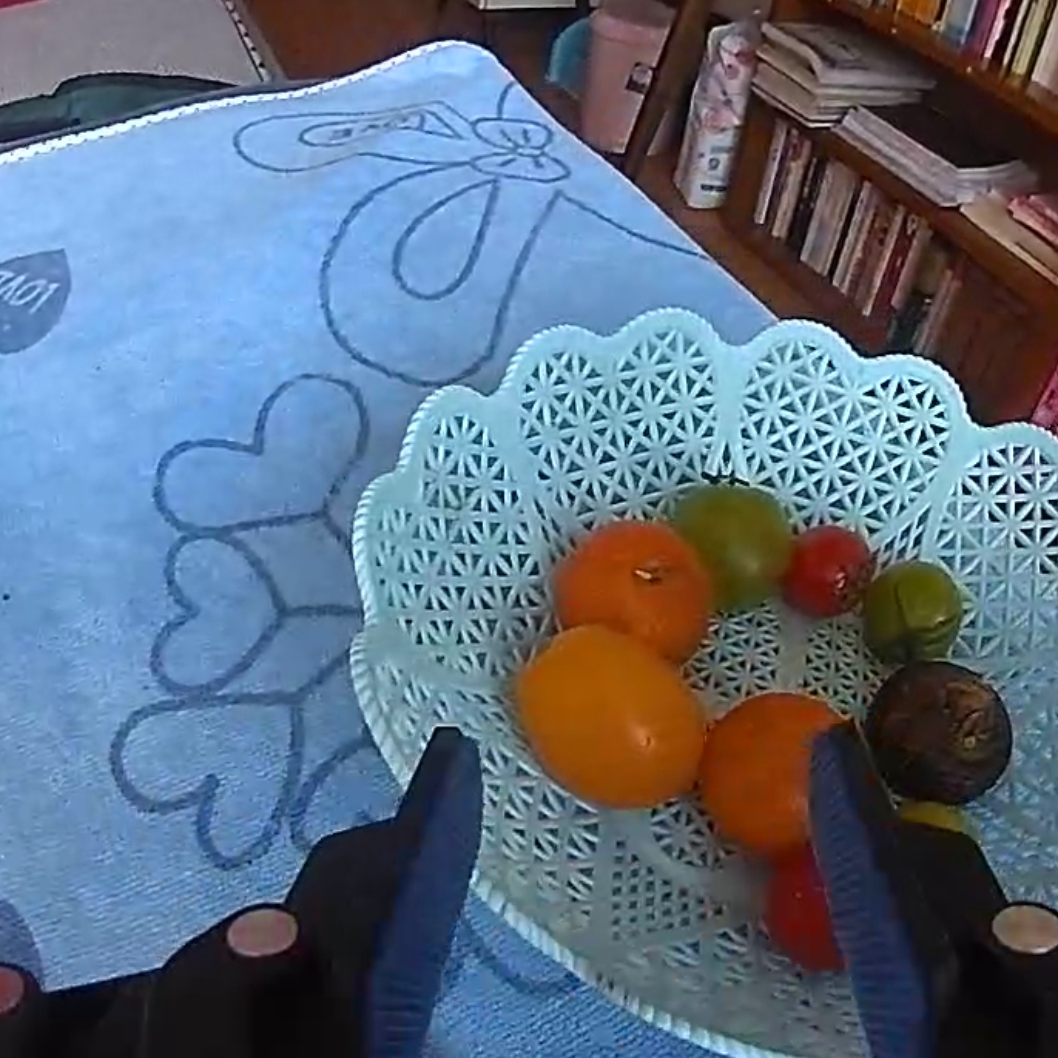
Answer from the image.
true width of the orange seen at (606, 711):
4.3 cm
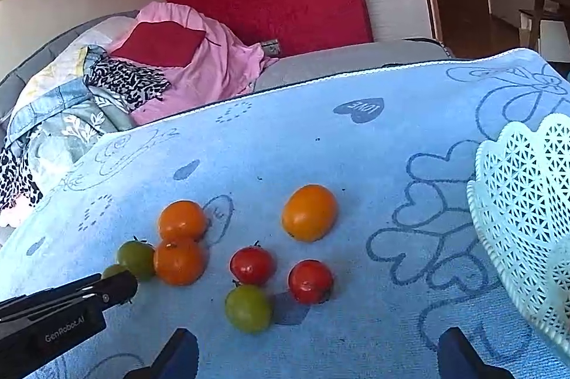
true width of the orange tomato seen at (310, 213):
4.1 cm
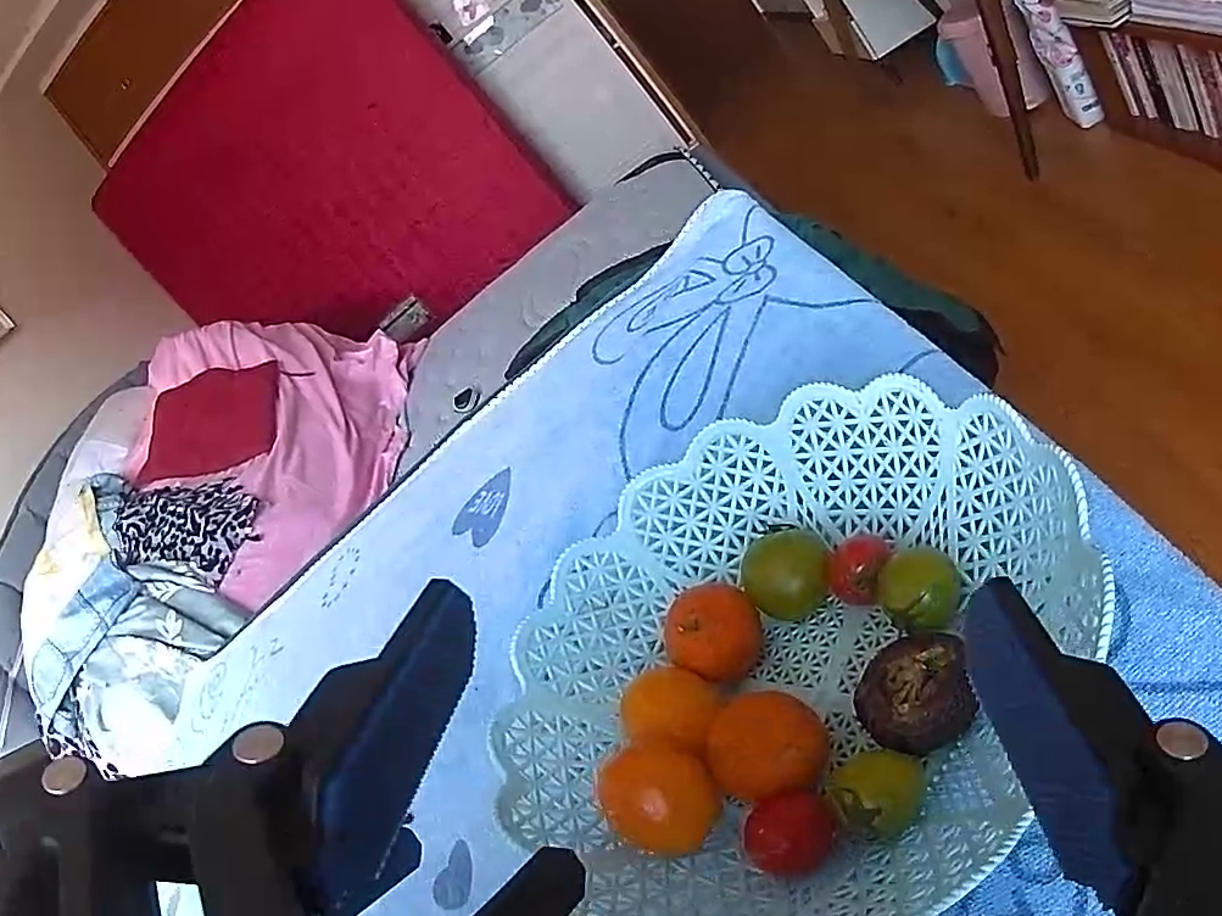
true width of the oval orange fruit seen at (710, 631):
3.7 cm
